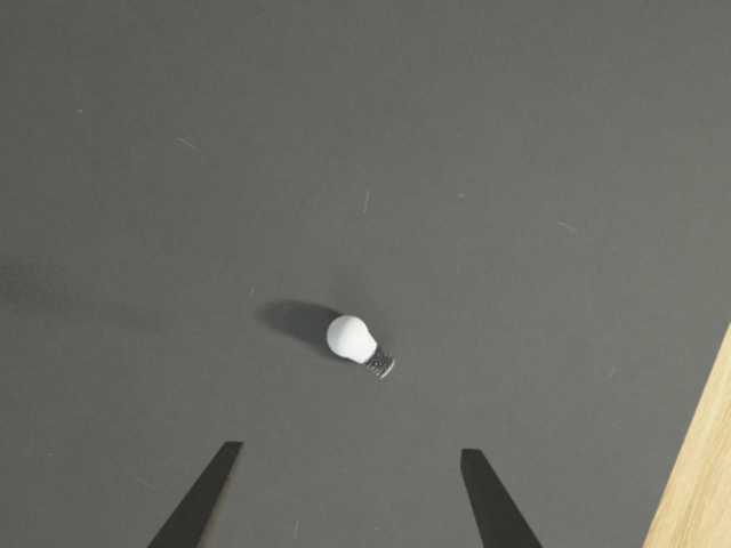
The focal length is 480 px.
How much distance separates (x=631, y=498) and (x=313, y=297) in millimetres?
191

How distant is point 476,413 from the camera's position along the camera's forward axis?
239mm

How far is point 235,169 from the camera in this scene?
22.1 cm

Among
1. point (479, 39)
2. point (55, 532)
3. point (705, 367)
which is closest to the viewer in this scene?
point (479, 39)

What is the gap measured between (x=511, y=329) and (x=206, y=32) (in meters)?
0.194

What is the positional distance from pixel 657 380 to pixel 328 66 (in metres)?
0.214

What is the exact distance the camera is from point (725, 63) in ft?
0.664

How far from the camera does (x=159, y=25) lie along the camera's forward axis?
0.690ft

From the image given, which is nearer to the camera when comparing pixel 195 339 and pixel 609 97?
pixel 609 97

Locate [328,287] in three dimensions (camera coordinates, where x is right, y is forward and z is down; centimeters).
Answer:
(-1.8, 23.0, 0.6)

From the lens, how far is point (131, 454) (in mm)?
253

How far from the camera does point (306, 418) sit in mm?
244

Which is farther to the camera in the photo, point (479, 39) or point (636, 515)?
point (636, 515)

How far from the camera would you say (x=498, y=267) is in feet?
0.735

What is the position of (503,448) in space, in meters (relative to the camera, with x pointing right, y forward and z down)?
(0.070, 0.242, 0.088)

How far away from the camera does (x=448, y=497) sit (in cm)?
24.9

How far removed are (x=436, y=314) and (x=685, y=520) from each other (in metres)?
1.357

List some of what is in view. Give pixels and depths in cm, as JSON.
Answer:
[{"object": "bulb", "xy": [358, 345], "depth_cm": 21.7}]
